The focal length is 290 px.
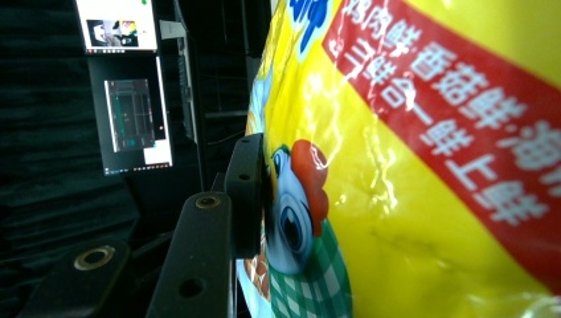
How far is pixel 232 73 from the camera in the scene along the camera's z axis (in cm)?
201.4

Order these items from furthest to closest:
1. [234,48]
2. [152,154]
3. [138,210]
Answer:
[138,210]
[152,154]
[234,48]

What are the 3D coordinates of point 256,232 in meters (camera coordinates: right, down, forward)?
(-0.008, 0.023, 0.092)

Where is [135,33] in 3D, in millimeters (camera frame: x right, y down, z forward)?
(-780, -675, 1538)

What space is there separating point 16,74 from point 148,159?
1.050 metres

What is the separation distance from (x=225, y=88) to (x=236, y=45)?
78.3 centimetres

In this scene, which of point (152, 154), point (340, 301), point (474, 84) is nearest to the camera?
point (474, 84)

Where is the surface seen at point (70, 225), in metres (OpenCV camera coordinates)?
(-1.453, 0.462, 1.975)

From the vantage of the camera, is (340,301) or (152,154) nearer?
(340,301)

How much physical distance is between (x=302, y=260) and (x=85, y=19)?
6.149 feet

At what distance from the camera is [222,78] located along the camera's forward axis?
2000 millimetres

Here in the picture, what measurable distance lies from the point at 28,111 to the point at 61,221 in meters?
0.753

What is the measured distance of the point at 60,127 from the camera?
1885mm

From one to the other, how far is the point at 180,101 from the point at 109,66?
0.417 meters

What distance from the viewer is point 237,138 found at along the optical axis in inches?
78.86

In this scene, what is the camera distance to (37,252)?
193.9 centimetres

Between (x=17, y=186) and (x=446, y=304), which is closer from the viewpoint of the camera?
(x=446, y=304)

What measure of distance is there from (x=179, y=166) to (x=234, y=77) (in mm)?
743

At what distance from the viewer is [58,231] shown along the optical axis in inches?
77.21

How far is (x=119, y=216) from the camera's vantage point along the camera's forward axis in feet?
6.738

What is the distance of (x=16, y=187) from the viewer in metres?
1.864

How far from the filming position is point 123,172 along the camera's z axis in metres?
1.643

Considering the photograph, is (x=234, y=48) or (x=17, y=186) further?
(x=17, y=186)
